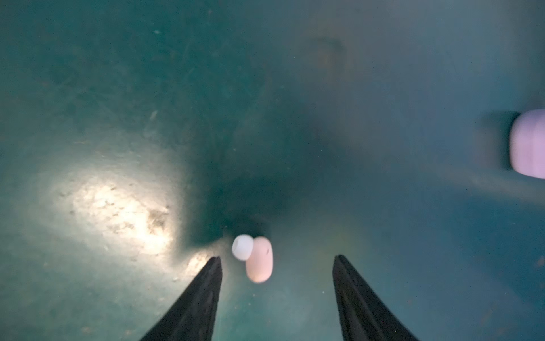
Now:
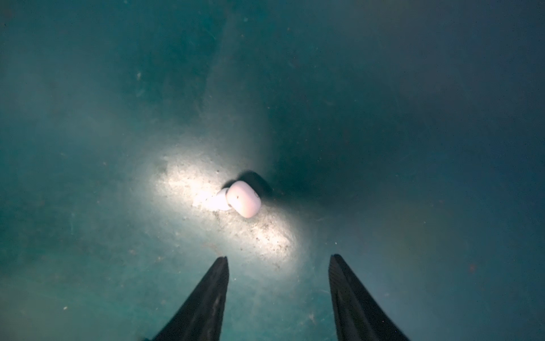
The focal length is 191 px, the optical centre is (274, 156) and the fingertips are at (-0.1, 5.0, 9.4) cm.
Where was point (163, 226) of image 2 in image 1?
[144, 291]
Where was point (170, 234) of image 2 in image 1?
[151, 300]
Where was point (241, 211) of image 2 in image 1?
[253, 275]
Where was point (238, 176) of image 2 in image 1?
[248, 231]
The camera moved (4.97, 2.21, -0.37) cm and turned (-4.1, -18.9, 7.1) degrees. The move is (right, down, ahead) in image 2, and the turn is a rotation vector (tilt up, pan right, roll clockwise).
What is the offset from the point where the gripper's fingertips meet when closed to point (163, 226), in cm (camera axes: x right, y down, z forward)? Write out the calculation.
Match in image 1: (144, 291)
Lens distortion: small
With the camera's turn undone = (144, 291) rotated by (4.1, 18.9, -7.1) degrees = (238, 265)
Parallax in x = 238 - 163 = 75 px
Pixels from centre = 238 - 274 = -36 px
Depth = (focal length * move right - pixels from centre * move ahead) / parallax = (191 * 4.97 - (-36) * (-0.37)) / 75 = (949.27 - 13.32) / 75 = 935.95 / 75 = 12.5 cm
Right of the camera: about -7.3 cm
Down from the camera: about 4.3 cm
From the fingertips = (right, down, depth) - fingertips = (-7.3, 4.3, 12.5) - (-0.1, 5.0, 9.4) = (-7.2, -0.7, 3.1) cm
Between the fingers? no
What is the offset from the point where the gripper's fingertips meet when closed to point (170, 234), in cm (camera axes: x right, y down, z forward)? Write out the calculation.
Match in image 1: (151, 300)
Lens distortion: small
With the camera's turn undone = (151, 300) rotated by (4.1, 18.9, -7.1) degrees = (244, 272)
Parallax in x = 244 - 170 = 74 px
Pixels from centre = 244 - 274 = -30 px
Depth = (focal length * move right - pixels from centre * move ahead) / parallax = (191 * 4.97 - (-30) * (-0.37)) / 74 = (949.27 - 11.1) / 74 = 938.17 / 74 = 12.7 cm
Right of the camera: about -6.9 cm
Down from the camera: about 4.9 cm
From the fingertips = (right, down, depth) - fingertips = (-6.9, 4.9, 12.7) - (-0.1, 5.0, 9.4) = (-6.8, -0.1, 3.3) cm
Between the fingers? no
